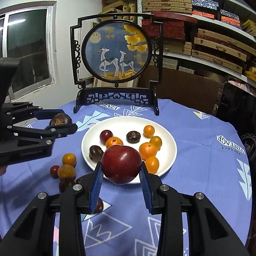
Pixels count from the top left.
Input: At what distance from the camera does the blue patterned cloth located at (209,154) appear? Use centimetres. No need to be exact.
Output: It's 31 cm away.
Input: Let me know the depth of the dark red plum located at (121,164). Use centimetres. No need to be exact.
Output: It's 10 cm away.
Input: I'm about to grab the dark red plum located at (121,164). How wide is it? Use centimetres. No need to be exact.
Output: My estimate is 4 cm.
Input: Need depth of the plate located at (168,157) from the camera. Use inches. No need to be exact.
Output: The depth is 11 in.
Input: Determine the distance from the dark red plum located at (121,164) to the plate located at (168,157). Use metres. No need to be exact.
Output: Close to 0.23 m.
